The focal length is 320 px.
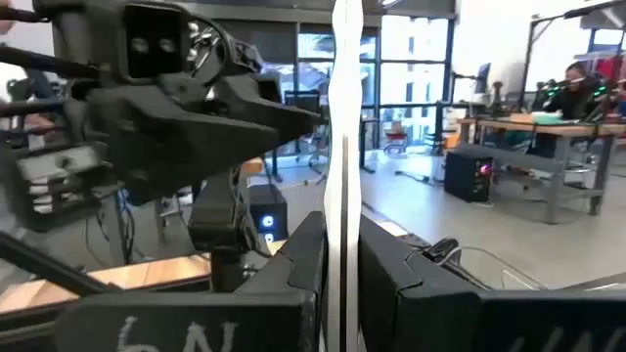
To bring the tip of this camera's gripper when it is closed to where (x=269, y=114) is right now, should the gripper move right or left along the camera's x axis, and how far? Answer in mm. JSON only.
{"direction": "left", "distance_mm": 35}

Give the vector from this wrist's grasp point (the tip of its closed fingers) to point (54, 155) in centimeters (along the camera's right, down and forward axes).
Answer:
(-13.0, -2.6, 3.8)

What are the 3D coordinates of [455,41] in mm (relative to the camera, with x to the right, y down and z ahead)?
(2174, -1964, 4748)

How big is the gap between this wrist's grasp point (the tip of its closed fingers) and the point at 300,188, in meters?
3.707

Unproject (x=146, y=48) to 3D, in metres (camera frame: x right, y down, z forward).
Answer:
(-0.101, -0.076, 0.193)

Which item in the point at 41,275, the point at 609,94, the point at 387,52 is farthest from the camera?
the point at 387,52

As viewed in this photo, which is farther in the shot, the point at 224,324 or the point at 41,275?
the point at 41,275

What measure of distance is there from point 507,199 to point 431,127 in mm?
2093

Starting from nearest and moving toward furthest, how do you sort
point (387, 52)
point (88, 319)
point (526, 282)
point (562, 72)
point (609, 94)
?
point (88, 319) → point (526, 282) → point (609, 94) → point (562, 72) → point (387, 52)

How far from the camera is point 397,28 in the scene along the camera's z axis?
481.8cm

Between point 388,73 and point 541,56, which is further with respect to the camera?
point 388,73

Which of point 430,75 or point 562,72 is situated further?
point 430,75

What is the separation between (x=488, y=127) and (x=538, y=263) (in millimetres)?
1867

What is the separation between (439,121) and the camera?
4809 mm

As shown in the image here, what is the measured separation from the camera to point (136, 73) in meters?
0.193

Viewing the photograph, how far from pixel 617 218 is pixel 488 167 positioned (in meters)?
1.083

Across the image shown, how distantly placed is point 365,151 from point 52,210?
489.3cm

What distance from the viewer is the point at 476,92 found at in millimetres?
3917

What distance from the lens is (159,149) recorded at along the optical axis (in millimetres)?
160

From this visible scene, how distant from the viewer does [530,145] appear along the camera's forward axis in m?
2.976

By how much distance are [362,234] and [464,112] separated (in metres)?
4.294

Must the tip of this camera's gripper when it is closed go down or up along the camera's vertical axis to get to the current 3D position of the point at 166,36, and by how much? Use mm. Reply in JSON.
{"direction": "up", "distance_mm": 104}

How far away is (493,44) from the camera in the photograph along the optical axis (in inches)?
156.05

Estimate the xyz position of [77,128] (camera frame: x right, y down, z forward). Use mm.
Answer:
(-117, -22, 157)

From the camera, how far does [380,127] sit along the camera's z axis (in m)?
5.018

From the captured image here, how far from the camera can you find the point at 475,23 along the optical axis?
4308mm

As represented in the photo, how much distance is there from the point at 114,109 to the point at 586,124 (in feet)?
11.436
